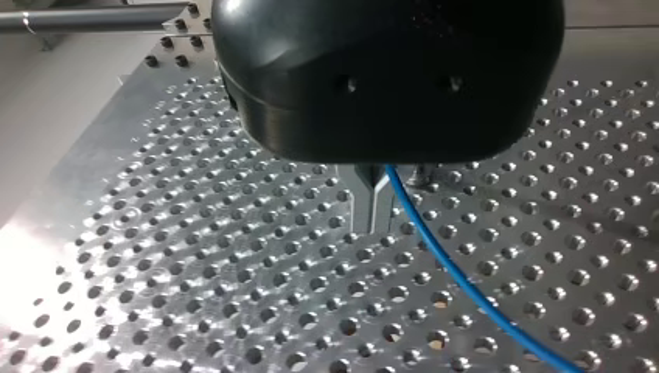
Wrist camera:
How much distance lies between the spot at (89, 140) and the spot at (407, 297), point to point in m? 0.263 m.
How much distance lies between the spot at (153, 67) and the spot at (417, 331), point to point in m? 0.321 m.
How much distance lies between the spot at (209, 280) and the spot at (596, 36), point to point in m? 0.313 m.
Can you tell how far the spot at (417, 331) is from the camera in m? 0.214 m.
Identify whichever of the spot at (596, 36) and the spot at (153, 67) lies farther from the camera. The spot at (153, 67).
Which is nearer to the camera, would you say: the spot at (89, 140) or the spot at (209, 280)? The spot at (209, 280).
